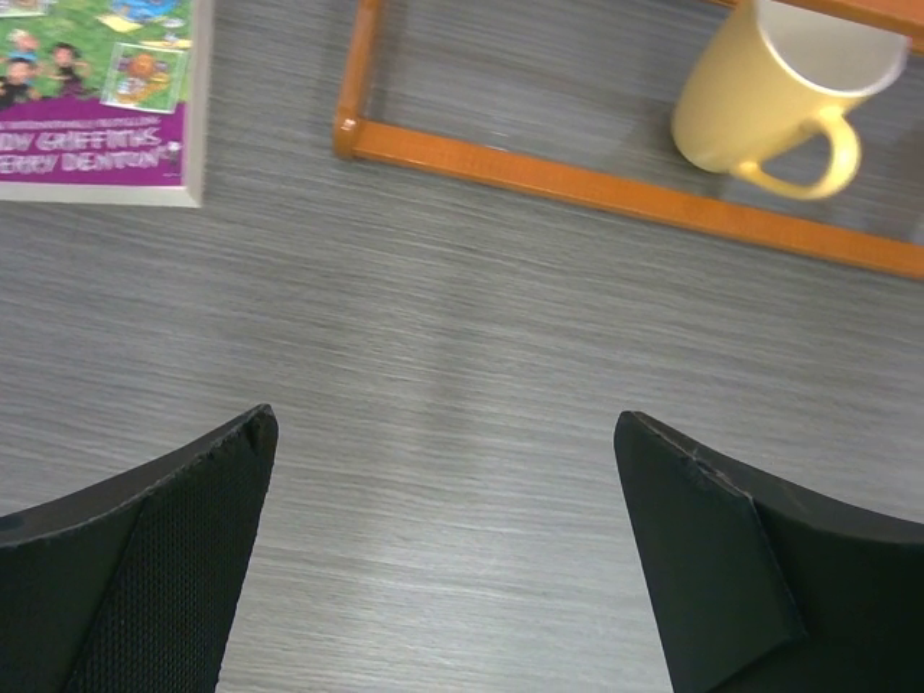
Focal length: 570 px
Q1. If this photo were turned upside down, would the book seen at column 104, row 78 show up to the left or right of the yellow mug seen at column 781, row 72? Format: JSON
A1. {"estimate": "right"}

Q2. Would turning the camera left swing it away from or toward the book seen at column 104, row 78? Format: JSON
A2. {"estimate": "toward"}

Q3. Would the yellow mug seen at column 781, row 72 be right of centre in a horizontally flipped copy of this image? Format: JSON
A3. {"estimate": "no"}

